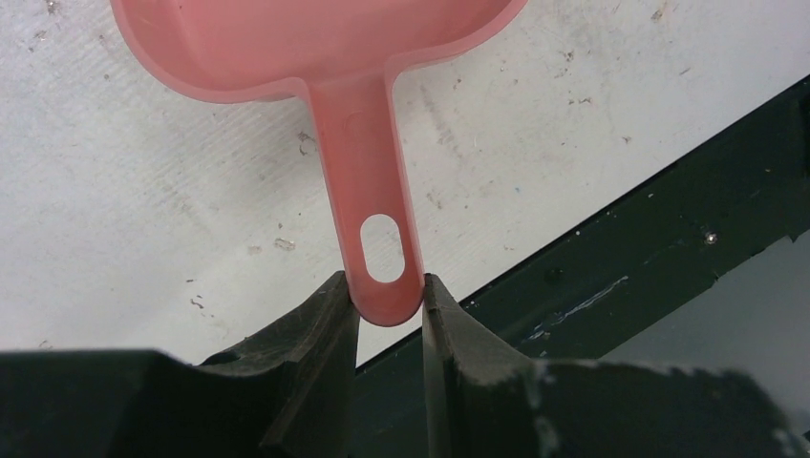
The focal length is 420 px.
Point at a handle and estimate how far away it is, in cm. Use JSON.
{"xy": [350, 102], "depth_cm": 12.4}
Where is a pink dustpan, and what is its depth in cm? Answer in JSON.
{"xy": [231, 52], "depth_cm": 15.5}
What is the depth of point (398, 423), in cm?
32.6
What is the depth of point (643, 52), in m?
0.236
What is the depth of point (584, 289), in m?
0.310
